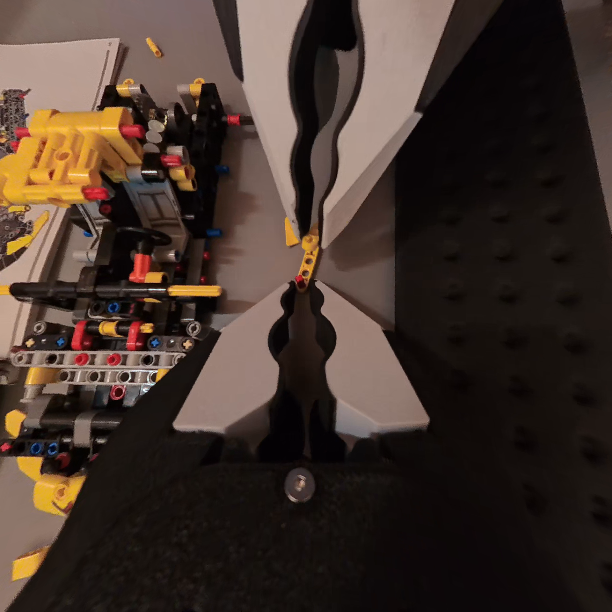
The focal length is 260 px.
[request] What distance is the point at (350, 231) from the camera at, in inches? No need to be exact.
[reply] Its depth is about 6 inches.
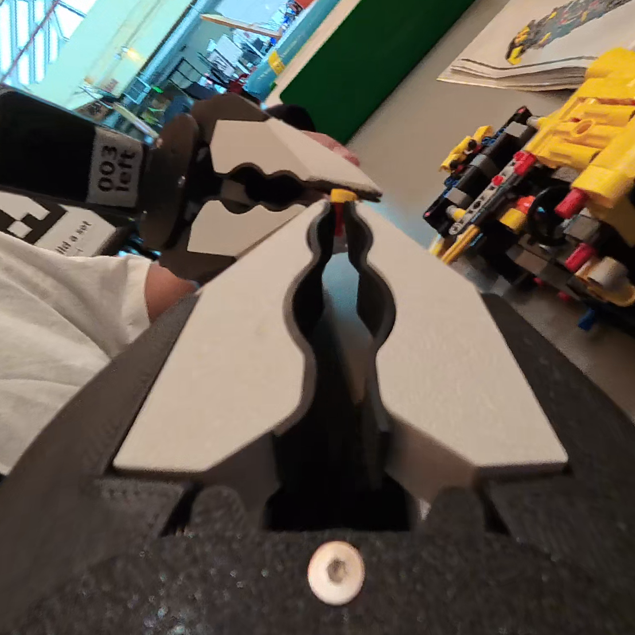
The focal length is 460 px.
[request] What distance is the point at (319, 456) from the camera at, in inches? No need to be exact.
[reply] Its depth is about 9 inches.
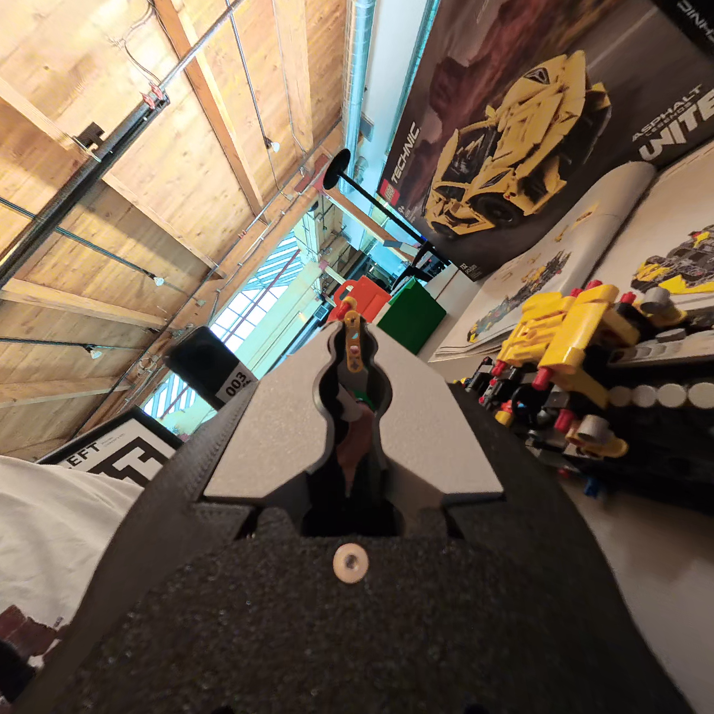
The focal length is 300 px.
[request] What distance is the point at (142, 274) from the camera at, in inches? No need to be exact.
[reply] Its depth is about 156 inches.
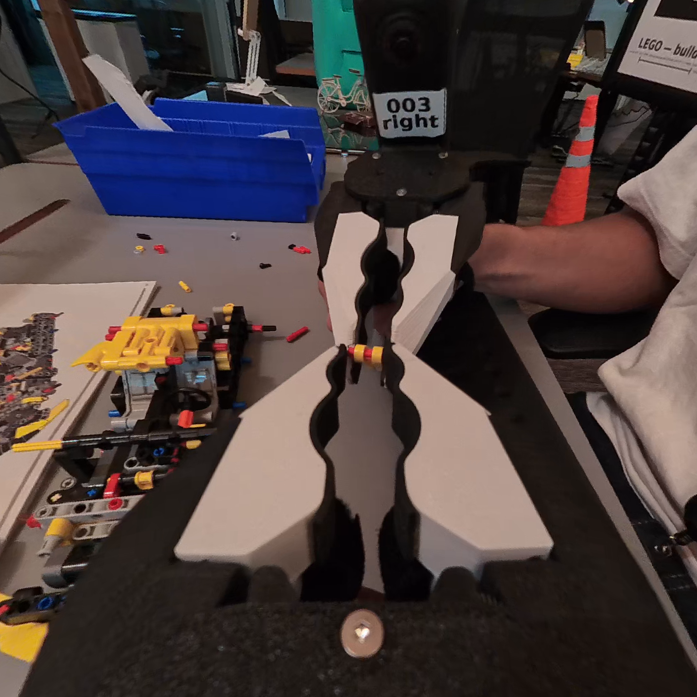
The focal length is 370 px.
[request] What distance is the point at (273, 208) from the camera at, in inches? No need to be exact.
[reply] Its depth is about 20 inches.
